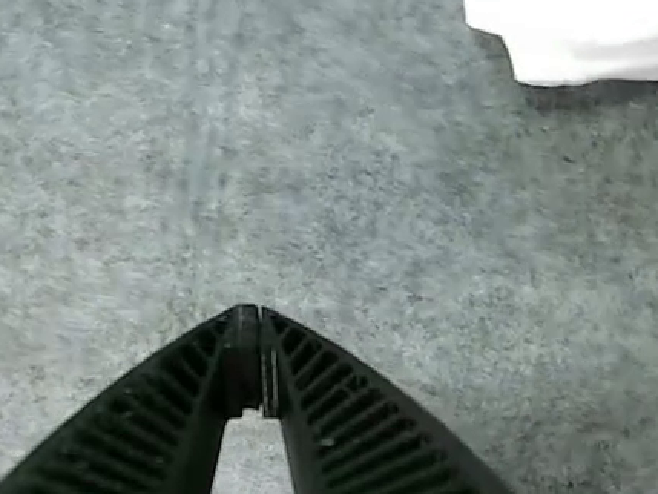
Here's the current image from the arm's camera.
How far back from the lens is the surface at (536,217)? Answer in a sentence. The camera depth at the surface at (536,217) is 20.5 cm.
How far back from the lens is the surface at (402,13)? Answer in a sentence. The camera depth at the surface at (402,13) is 19.5 cm.
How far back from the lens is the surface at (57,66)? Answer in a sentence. The camera depth at the surface at (57,66) is 20.2 cm.
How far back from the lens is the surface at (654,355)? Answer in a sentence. The camera depth at the surface at (654,355) is 21.2 cm.
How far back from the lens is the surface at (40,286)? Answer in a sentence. The camera depth at the surface at (40,286) is 21.8 cm.
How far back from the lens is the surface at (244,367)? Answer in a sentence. The camera depth at the surface at (244,367) is 12.2 cm.
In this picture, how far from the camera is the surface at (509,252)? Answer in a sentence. The z-distance from the camera to the surface at (509,252) is 20.8 cm.
